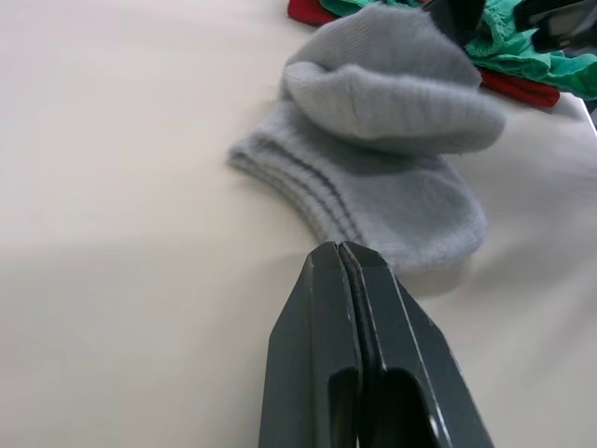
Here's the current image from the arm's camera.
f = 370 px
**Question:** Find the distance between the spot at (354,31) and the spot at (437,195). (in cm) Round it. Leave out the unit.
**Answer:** 6

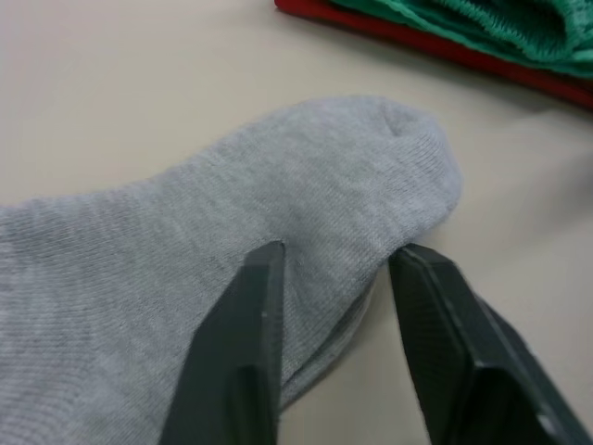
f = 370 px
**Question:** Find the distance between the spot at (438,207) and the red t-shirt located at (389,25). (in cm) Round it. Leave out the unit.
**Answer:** 15

